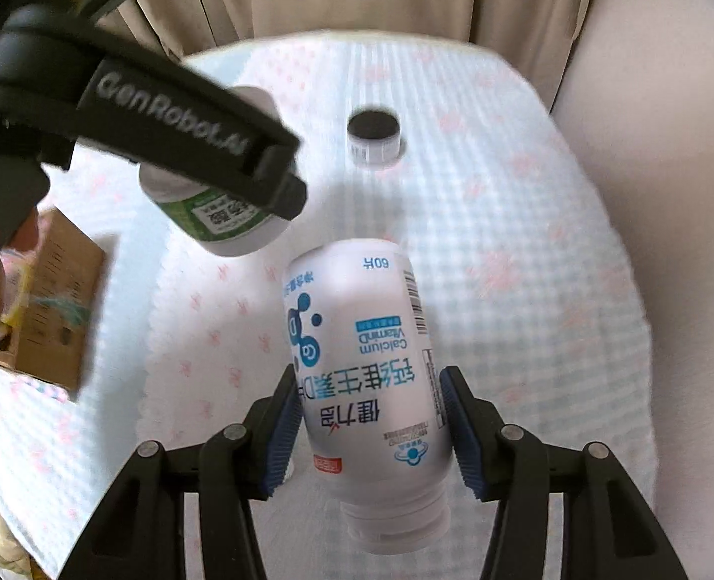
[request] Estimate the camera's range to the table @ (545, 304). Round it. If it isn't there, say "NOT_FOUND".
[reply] Around 23 centimetres
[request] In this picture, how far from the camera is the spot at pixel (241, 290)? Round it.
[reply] Around 25 centimetres
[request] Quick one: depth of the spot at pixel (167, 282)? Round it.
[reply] Around 25 centimetres
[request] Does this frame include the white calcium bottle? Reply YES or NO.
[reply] YES
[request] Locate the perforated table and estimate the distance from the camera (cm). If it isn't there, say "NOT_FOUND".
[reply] NOT_FOUND
